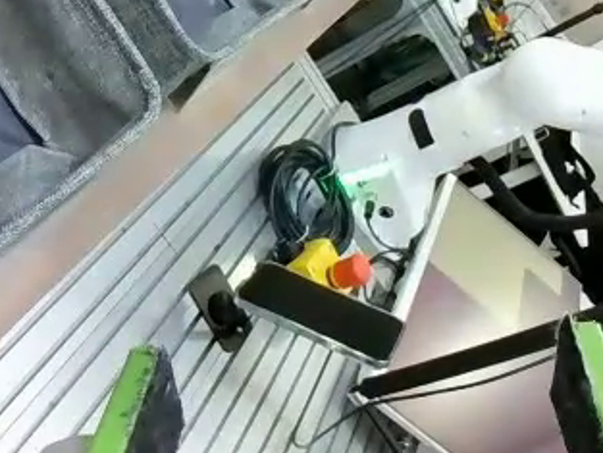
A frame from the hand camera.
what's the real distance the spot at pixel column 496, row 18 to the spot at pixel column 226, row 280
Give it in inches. approx 71.2 in
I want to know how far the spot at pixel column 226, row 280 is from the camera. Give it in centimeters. Somewhere near 76.2 cm.
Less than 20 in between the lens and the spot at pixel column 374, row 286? no
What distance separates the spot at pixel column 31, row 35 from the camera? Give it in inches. It's about 16.2 in away.
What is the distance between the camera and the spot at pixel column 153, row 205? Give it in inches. Close to 27.8 in.
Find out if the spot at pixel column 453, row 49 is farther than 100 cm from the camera yes
